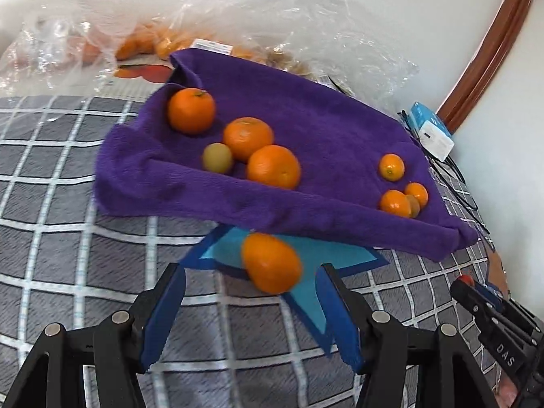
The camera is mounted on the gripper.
The real-world width of the loose orange is close to 4.1 centimeters.
Measured from the camera, the loose orange is 13.7 centimeters away.
